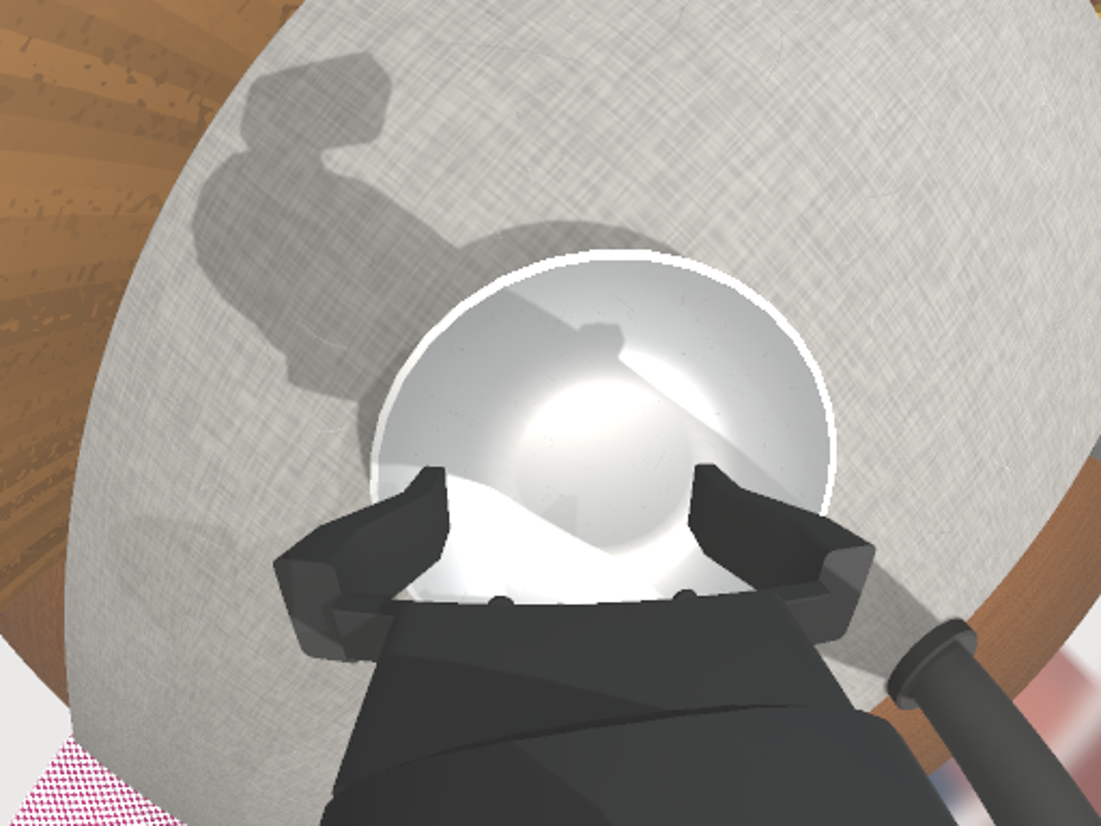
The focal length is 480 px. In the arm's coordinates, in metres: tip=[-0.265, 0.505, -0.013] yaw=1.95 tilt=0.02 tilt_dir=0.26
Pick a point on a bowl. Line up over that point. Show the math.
Bowl: pixel (601, 426)
Going straight down, the gripper lands at: (562, 434)
Error right in the picture ≈ 0.016 m
Error up in the picture ≈ 0.003 m
Picture right, in the arm's axes = (cos(yaw), sin(yaw)) = (cos(1.95), sin(1.95)) = (-0.370, 0.929)
Picture up, in the arm's axes = (-sin(yaw), cos(yaw)) = (-0.929, -0.370)
Move = error right * picture right + error up * picture up = 0.016 * (-0.370, 0.929) + 0.003 * (-0.929, -0.370) = (-0.009, 0.014) m
New position = tip + move = (-0.265, 0.505) + (-0.009, 0.014) = (-0.274, 0.519) m
Distance to move = sqrt((-0.009)^2 + 0.014^2) = 0.017 m
Lined up before moving (within 0.02 m)? 0.017 < 0.02, so yes
